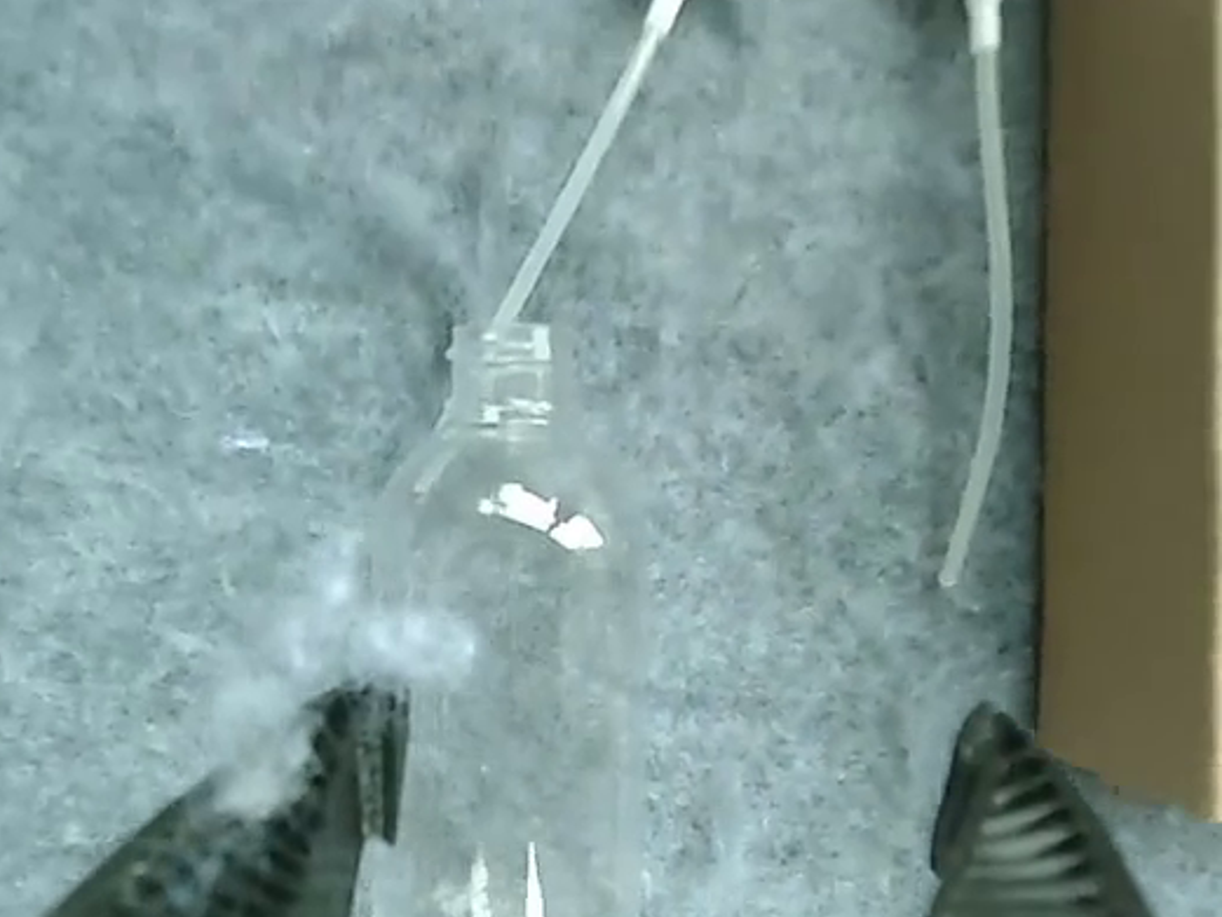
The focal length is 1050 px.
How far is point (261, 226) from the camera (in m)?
0.170
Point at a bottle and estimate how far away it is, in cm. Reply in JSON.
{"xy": [505, 885], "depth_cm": 18.5}
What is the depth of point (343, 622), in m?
0.177
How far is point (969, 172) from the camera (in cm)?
18.6
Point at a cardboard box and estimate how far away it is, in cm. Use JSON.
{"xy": [1131, 667], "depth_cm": 16.9}
